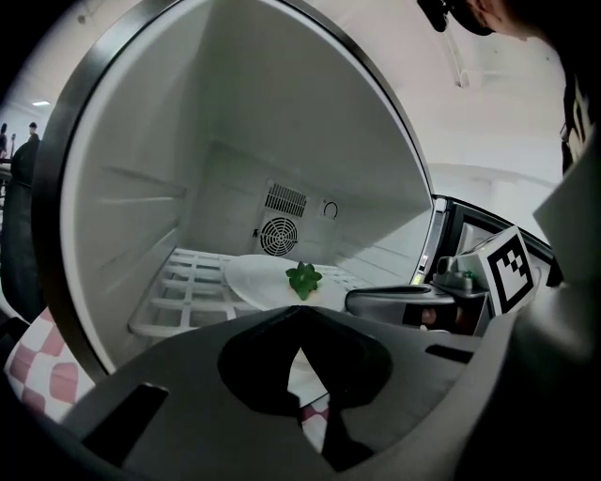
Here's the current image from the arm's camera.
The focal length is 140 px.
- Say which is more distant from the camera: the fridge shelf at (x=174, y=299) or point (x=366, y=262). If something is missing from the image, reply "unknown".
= point (x=366, y=262)
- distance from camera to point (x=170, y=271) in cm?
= 12.0
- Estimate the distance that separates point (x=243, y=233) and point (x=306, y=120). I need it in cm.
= 19.9
